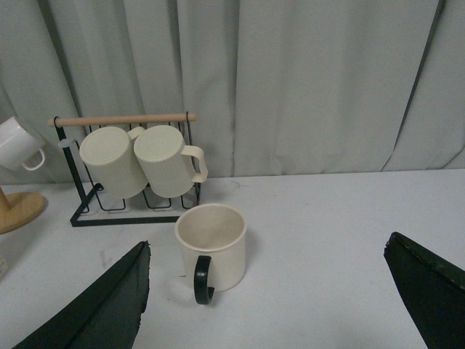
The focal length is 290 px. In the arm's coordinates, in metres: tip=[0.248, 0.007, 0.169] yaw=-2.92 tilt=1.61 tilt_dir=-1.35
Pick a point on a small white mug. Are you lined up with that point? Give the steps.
Small white mug: at (105, 150)
Spot straight below the gripper: below the image
Gap right in the image ≈ -0.198 m
Gap up in the image ≈ 0.314 m
Image right, in the arm's axes = (cos(yaw), sin(yaw)) = (cos(-2.92), sin(-2.92)) = (-0.976, -0.220)
Image up, in the arm's axes = (-sin(yaw), cos(yaw)) = (0.220, -0.976)
Move = gap right · image right + gap up · image up = -0.198 · (-0.976, -0.220) + 0.314 · (0.220, -0.976) = (0.262, -0.263) m
New position = tip + move = (0.248, 0.007) + (0.262, -0.263) = (0.510, -0.256) m
Distance to move = √(0.262² + (-0.263)²) = 0.371 m
Lined up (within 0.02 m)? 0.371 ≥ 0.02, so no
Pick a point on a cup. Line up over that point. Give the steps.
Cup: at (211, 229)
Spot straight below the gripper: below the image
Gap right in the image ≈ -0.048 m
Gap up in the image ≈ 0.275 m
Image right, in the arm's axes = (cos(yaw), sin(yaw)) = (cos(-2.92), sin(-2.92)) = (-0.976, -0.220)
Image up, in the arm's axes = (-sin(yaw), cos(yaw)) = (0.220, -0.976)
Move = gap right · image right + gap up · image up = -0.048 · (-0.976, -0.220) + 0.275 · (0.220, -0.976) = (0.107, -0.258) m
New position = tip + move = (0.248, 0.007) + (0.107, -0.258) = (0.355, -0.251) m
Distance to move = √(0.107² + (-0.258)²) = 0.279 m
Already lined up (within 0.02 m)? 0.279 ≥ 0.02, so no
